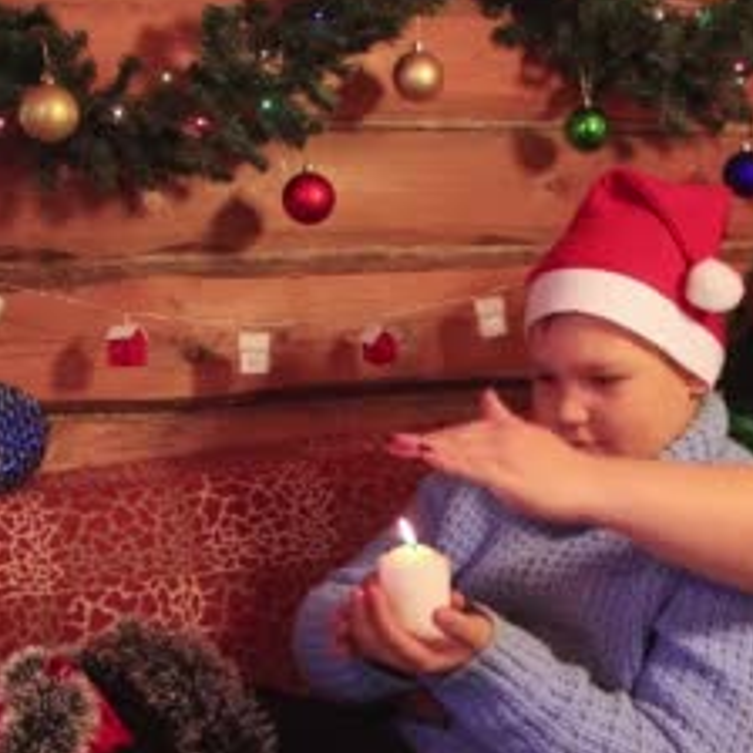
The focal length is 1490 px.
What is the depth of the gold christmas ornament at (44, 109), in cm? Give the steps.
Endpoints: (49, 75), (49, 144)
True size ≈ 8.7 cm
Apparent size = 144 - 75 = 69 px
Depth = focal length · true size / apparent size = 1490 · 8.7 / 69 = 187.9 cm
